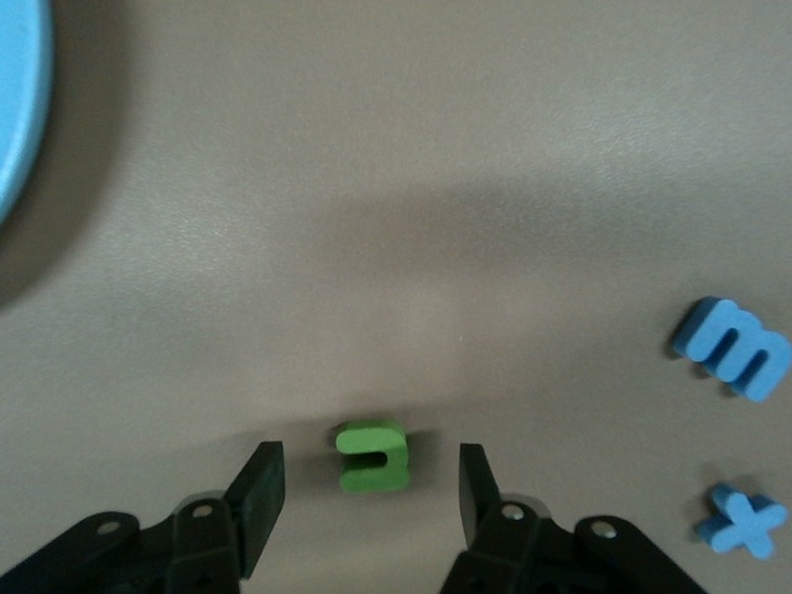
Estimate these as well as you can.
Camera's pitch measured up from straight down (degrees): 8°
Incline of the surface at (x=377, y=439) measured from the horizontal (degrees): 6°
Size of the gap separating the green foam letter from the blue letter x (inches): 4.5 inches
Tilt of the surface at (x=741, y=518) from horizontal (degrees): 2°
